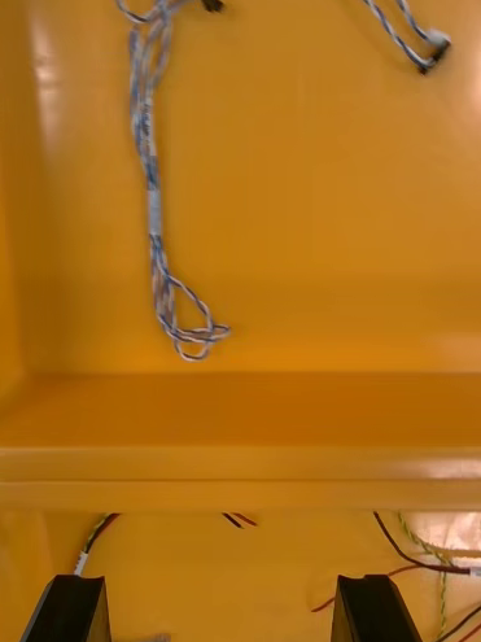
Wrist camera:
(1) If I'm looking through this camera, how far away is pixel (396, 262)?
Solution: ~24.0 cm.
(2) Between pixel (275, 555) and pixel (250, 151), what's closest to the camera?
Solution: Pixel (250, 151).
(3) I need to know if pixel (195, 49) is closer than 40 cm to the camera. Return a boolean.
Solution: True
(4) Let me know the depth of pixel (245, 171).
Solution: ~22.7 cm.
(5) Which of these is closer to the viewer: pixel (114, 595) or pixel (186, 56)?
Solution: Pixel (186, 56).
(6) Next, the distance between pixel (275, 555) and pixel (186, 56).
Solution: ~25.9 cm.
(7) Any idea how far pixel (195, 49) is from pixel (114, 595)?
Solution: ~29.4 cm.
